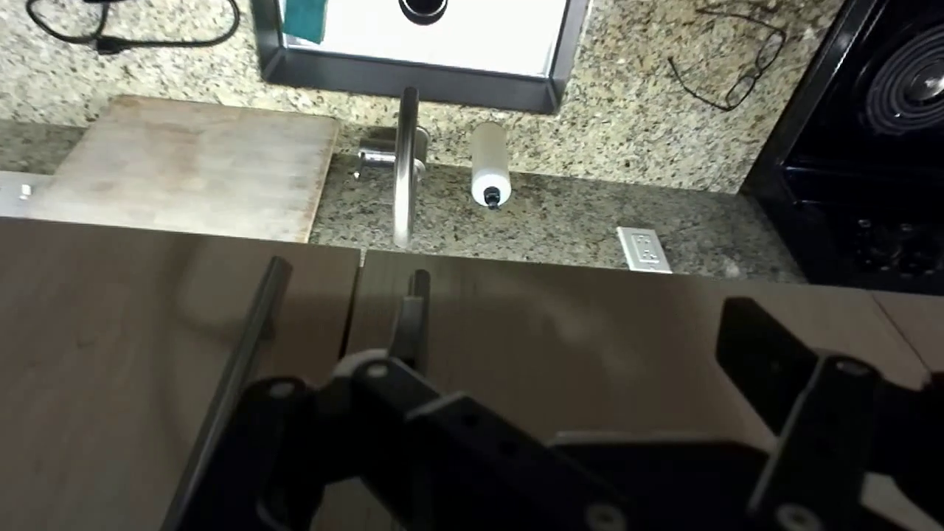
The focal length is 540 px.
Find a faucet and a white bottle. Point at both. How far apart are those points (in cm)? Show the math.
Faucet: pixel (405, 170), depth ≈ 64.9 cm
White bottle: pixel (490, 166), depth ≈ 87.0 cm
Difference in the image plane ≈ 11.8 cm
Depth difference = 87.0 − 64.9 = 22.1 cm
Distance = √(difference in the image plane² + depth difference²) = √(11.8² + 22.1²) = 25.1 cm
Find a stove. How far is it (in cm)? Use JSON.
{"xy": [871, 147], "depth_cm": 95.6}
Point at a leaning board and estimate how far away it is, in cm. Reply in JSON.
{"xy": [198, 170], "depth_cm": 83.3}
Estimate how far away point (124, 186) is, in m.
0.793
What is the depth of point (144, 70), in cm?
90.2
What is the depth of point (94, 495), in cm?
25.0
